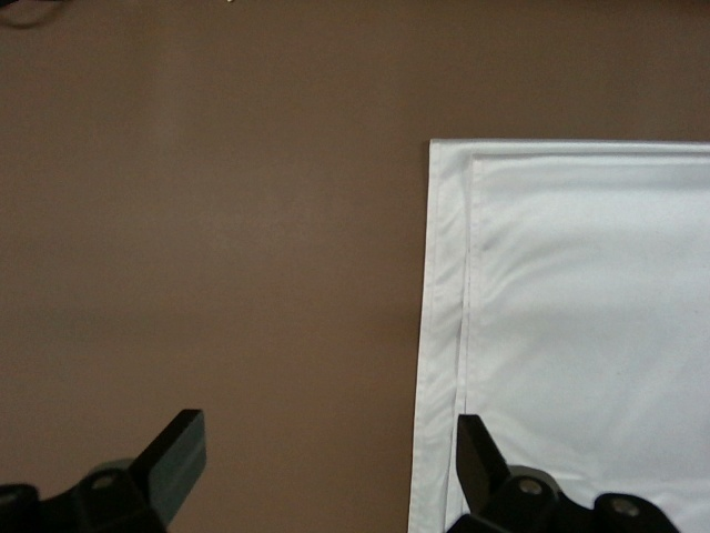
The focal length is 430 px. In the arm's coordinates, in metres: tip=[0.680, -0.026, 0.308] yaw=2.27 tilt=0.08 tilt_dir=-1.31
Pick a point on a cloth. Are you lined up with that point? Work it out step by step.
Cloth: pixel (576, 322)
Where the gripper would land: (369, 312)
Offset right in the picture ≈ 0.220 m
Offset up in the picture ≈ -0.013 m
Picture right, in the arm's axes = (cos(yaw), sin(yaw)) = (cos(2.27), sin(2.27)) = (-0.644, 0.765)
Picture up, in the arm's axes = (-sin(yaw), cos(yaw)) = (-0.765, -0.644)
Move = offset right × picture right + offset up × picture up = 0.220 × (-0.644, 0.765) + (-0.013) × (-0.765, -0.644) = (-0.132, 0.177) m
Goal = tip + move = (0.680, -0.026) + (-0.132, 0.177) = (0.548, 0.151) m
Length of the move = √((-0.132)² + 0.177²) = 0.221 m
Lined up (within 0.02 m)? 0.221 ≥ 0.02, so no
